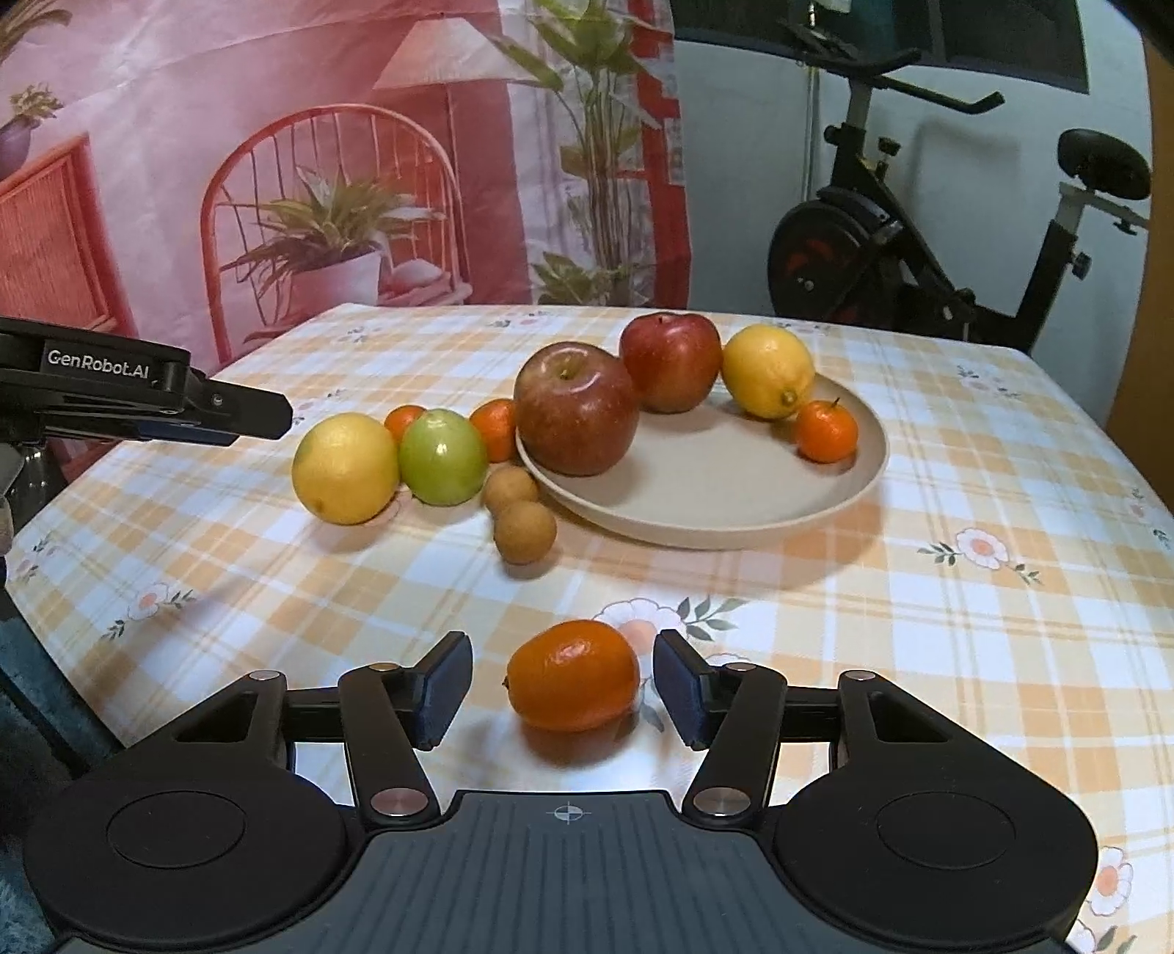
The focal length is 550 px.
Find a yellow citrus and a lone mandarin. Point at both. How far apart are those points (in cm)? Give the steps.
Yellow citrus: pixel (344, 467), depth ≈ 24.7 cm
Lone mandarin: pixel (573, 674), depth ≈ 13.4 cm
Offset across the image ≈ 12.4 cm
Depth offset = 24.7 - 13.4 = 11.3 cm
Total distance = √(offset across the image² + depth offset²) = √(12.4² + 11.3²) = 16.8 cm
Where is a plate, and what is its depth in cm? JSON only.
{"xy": [734, 505], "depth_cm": 25.2}
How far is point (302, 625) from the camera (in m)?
0.220
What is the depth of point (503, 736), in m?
0.172
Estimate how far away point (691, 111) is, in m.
1.175
